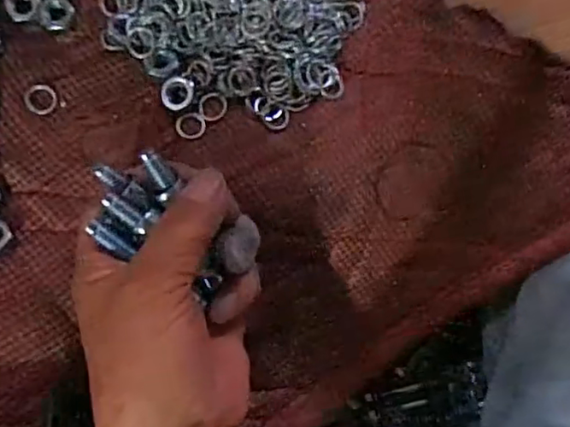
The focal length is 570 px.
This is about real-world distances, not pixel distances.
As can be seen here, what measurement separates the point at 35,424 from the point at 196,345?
93 millimetres

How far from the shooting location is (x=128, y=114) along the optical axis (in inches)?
11.10

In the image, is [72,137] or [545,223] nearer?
[72,137]

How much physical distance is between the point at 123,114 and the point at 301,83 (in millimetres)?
87

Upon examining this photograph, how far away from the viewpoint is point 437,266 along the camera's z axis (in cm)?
31.7

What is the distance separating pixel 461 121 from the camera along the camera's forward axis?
11.79 inches

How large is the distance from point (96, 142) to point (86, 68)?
3.7cm

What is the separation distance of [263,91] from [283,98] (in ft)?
0.033

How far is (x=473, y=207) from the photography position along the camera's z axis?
0.314 m

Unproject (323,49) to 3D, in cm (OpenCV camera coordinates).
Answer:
(2.0, -8.0, 28.5)

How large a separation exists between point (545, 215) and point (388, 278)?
0.100 m

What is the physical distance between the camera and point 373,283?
312 mm

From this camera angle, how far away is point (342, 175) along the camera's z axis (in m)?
0.286

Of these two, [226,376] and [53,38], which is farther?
[53,38]

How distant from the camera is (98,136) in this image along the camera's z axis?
0.280 m

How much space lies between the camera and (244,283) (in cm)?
24.1

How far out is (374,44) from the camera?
0.294m

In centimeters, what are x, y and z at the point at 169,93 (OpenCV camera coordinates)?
(-5.5, -5.7, 28.4)

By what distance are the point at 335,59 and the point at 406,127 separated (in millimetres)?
49

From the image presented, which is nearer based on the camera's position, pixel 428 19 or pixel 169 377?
pixel 169 377

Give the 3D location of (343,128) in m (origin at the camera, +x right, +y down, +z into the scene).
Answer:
(0.030, -0.042, 0.286)

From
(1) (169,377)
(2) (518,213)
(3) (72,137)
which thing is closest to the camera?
(1) (169,377)

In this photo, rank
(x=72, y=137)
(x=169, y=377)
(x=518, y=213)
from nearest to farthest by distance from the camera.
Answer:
(x=169, y=377)
(x=72, y=137)
(x=518, y=213)
